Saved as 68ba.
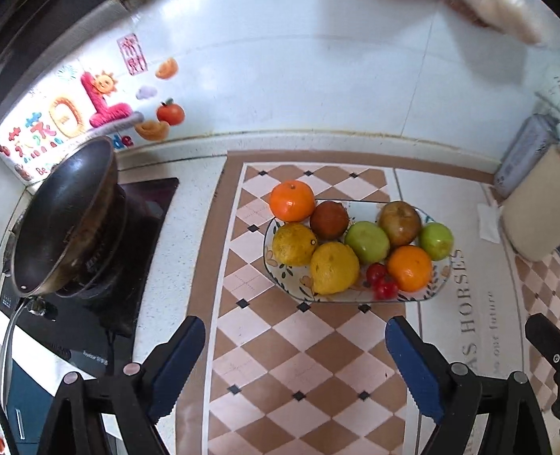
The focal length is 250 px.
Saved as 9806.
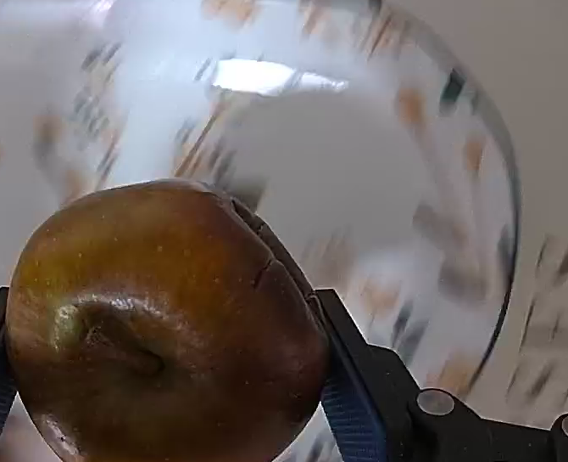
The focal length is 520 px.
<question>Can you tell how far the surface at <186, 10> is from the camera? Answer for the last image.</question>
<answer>That's 0.163 m.</answer>
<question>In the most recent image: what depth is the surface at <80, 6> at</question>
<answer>Roughly 0.167 m from the viewpoint.</answer>
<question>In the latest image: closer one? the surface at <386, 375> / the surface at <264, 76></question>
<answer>Should be the surface at <386, 375>.</answer>
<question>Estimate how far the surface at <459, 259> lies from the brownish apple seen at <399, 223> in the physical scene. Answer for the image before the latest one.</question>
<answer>It comes to 0.148 m.</answer>
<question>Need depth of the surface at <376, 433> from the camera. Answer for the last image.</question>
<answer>0.077 m or so.</answer>
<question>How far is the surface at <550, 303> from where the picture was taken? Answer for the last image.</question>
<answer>Approximately 0.176 m.</answer>
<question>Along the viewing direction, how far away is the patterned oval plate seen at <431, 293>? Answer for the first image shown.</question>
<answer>Around 0.274 m.</answer>
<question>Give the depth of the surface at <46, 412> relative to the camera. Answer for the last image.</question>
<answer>The depth is 0.083 m.</answer>
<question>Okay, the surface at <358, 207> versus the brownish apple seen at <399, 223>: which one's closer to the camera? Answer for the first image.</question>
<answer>The brownish apple seen at <399, 223> sits closer.</answer>
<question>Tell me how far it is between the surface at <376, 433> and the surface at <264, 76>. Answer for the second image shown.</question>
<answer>I get 0.130 m.</answer>
